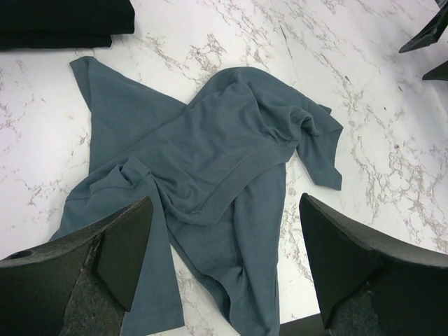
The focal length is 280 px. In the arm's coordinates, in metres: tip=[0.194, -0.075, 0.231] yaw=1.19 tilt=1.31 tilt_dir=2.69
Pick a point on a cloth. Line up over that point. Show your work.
Cloth: at (31, 24)
Spot straight below the gripper: (186, 254)
Offset right in the picture ≈ -0.227 m
Offset up in the picture ≈ 0.282 m
Picture right, in the arm's axes = (cos(yaw), sin(yaw)) = (cos(1.19), sin(1.19)) = (0.372, 0.928)
Picture up, in the arm's axes = (-sin(yaw), cos(yaw)) = (-0.928, 0.372)
Move = offset right × picture right + offset up × picture up = -0.227 × (0.372, 0.928) + 0.282 × (-0.928, 0.372) = (-0.346, -0.106) m
Target = tip + move = (0.194, -0.075) + (-0.346, -0.106) = (-0.152, -0.181) m
Length of the move = √((-0.346)² + (-0.106)²) = 0.362 m
Lined up before moving (within 0.02 m)? 0.362 ≥ 0.02, so no
